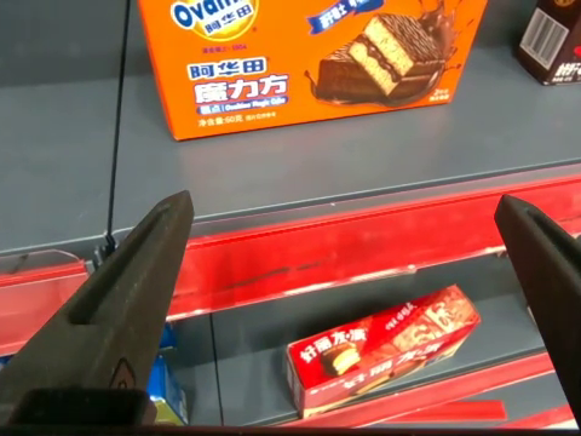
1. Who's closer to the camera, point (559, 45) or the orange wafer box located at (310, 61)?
the orange wafer box located at (310, 61)
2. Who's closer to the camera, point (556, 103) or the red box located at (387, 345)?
point (556, 103)
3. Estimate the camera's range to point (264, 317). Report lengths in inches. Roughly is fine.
23 inches
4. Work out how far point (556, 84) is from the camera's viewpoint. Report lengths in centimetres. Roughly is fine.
27 centimetres
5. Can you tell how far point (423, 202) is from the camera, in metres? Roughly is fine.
0.21 metres
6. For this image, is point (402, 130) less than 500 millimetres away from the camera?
yes
